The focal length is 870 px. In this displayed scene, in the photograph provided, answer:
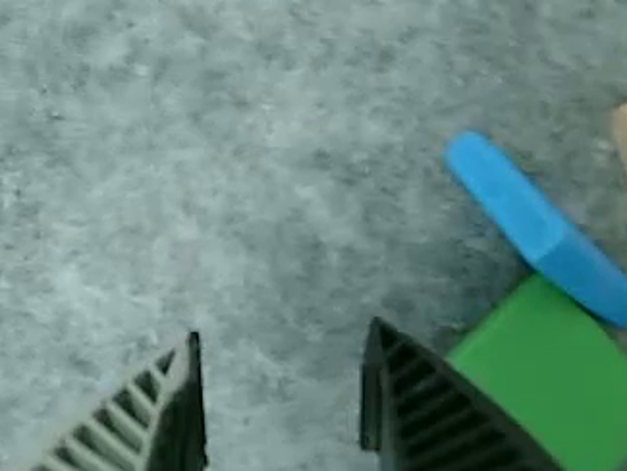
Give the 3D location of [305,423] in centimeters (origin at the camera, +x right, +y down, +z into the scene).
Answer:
(-0.2, 3.6, 16.9)

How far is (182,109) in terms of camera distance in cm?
17.3

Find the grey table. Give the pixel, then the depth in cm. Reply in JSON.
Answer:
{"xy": [74, 8], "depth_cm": 17.4}

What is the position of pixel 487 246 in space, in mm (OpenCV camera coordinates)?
(34, 2, 173)

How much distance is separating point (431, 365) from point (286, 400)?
0.186ft

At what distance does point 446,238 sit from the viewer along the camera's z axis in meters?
0.17

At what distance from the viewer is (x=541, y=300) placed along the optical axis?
162 mm

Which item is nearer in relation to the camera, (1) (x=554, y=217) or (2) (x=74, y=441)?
(2) (x=74, y=441)

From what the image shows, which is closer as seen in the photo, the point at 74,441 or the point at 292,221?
the point at 74,441

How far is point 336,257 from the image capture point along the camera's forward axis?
17.2cm

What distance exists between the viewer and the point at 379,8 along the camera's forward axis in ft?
0.58

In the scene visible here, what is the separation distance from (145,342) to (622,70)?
11.0cm

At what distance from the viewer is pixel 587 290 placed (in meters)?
0.16

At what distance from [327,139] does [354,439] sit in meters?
0.06

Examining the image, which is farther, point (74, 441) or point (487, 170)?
point (487, 170)

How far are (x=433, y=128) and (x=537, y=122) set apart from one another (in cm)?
2.1

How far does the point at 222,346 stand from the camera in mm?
169

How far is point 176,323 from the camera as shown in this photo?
169 millimetres
